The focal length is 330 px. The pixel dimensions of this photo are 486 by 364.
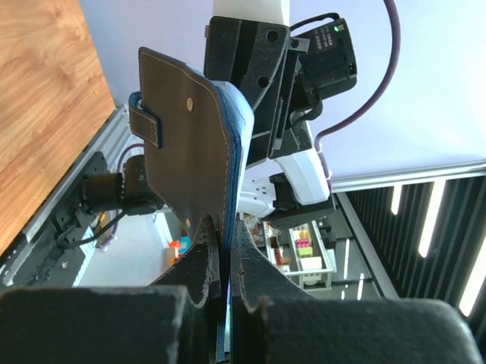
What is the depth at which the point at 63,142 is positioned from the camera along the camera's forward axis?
496 millimetres

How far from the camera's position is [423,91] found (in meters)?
0.769

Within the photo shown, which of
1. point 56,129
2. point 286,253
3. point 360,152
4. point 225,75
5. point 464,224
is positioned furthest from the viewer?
point 286,253

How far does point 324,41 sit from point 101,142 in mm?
478

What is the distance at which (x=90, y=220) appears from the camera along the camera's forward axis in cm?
53.2

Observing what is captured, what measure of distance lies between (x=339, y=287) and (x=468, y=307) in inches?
68.27

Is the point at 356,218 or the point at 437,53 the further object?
the point at 356,218

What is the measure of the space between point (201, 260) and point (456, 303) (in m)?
3.883

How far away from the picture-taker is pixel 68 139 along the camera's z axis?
1.676 feet

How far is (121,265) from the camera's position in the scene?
64.2 centimetres

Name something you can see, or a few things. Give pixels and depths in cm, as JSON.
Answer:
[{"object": "card holder", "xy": [190, 145], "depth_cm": 13.9}]

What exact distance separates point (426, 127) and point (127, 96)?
72.9 centimetres

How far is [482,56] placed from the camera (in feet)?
2.384

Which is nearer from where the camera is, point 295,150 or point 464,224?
point 295,150

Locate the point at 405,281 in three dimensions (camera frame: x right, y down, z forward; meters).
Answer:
(1.953, 1.192, 3.995)

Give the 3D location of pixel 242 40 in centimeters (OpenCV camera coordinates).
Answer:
(-0.1, -10.3, 23.8)

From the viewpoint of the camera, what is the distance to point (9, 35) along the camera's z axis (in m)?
0.400

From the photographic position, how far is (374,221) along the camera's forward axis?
4457 mm
